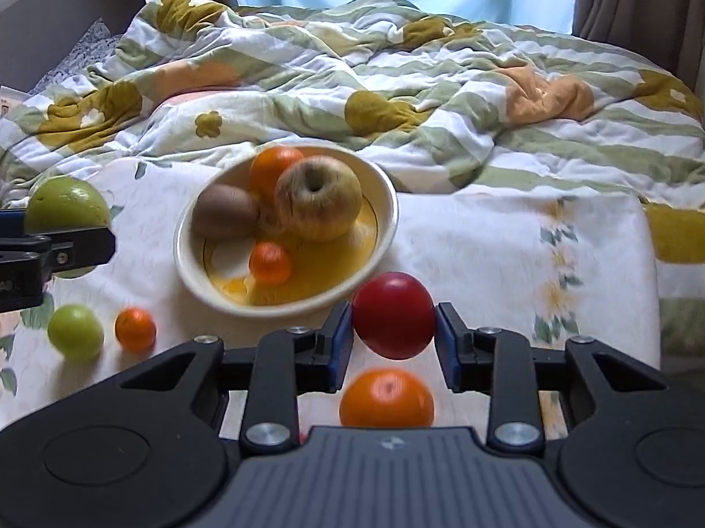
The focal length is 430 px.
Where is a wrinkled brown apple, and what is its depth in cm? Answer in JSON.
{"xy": [317, 194], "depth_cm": 32.6}
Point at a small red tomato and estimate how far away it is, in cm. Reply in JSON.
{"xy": [392, 309], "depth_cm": 13.1}
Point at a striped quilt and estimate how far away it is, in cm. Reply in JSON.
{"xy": [456, 104], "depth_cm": 74.7}
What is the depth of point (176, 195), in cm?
42.6
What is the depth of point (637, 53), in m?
1.13
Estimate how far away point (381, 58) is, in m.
1.04
